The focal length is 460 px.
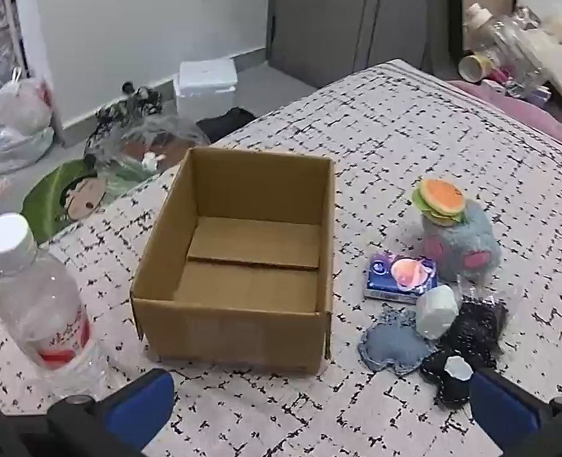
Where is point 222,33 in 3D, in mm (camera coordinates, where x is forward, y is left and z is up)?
(1637, 237, 751)

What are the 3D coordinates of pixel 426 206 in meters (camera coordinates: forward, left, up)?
(0.445, -0.147, 0.023)

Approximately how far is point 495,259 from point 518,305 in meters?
0.062

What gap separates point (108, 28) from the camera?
4.231 ft

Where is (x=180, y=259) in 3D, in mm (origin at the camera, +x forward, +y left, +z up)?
(463, 104, -31)

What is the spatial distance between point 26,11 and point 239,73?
0.915 m

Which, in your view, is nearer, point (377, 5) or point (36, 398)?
point (36, 398)

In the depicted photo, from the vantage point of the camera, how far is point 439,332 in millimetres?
384

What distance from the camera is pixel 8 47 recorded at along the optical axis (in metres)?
1.306

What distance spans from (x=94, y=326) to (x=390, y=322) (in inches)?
11.40

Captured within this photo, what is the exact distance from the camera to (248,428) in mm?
349

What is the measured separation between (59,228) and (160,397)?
116.1cm

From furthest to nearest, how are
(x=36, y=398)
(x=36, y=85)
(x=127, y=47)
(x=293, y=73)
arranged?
(x=293, y=73)
(x=127, y=47)
(x=36, y=85)
(x=36, y=398)

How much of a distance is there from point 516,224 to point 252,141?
14.79 inches

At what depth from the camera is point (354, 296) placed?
459 mm

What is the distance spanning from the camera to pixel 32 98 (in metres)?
1.237

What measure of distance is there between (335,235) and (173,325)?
0.237 metres

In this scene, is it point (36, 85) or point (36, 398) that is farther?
point (36, 85)

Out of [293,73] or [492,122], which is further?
[293,73]

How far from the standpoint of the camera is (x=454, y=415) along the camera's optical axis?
1.156ft

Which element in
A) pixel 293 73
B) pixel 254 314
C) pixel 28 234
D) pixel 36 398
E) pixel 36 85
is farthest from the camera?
pixel 293 73

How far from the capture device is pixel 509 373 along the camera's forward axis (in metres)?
0.377

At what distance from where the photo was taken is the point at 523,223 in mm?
539
